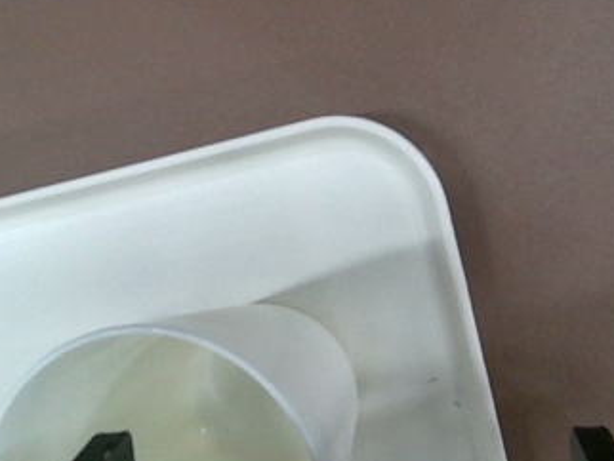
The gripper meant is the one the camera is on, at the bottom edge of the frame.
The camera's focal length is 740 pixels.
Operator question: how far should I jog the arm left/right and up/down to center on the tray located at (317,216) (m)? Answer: left by 0.01 m and up by 0.04 m
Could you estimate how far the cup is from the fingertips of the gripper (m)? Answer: approximately 0.08 m
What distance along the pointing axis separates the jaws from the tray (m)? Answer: approximately 0.07 m
